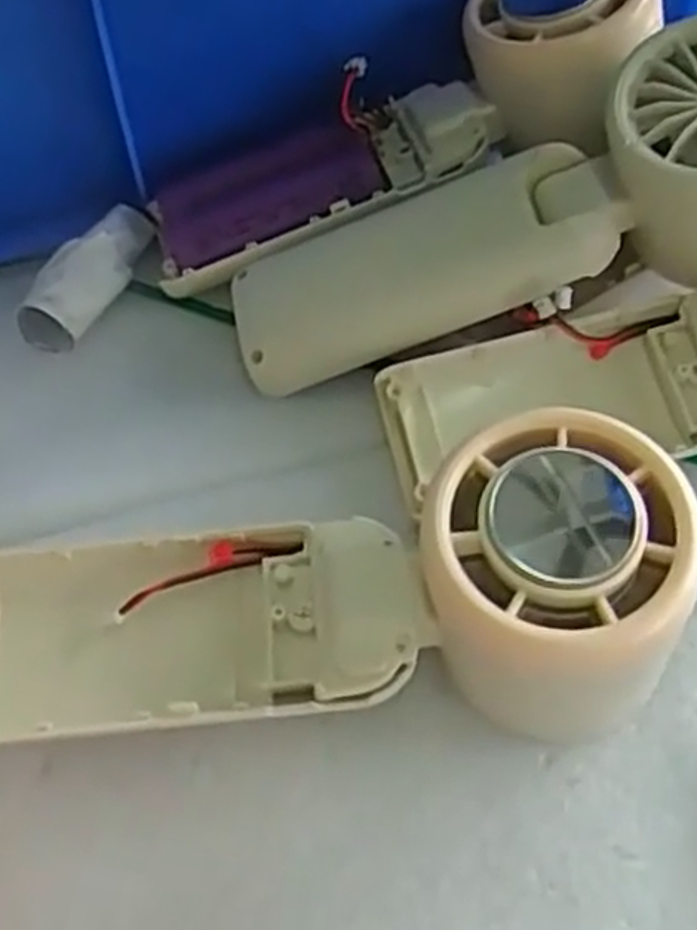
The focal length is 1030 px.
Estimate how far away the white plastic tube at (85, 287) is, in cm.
30.9
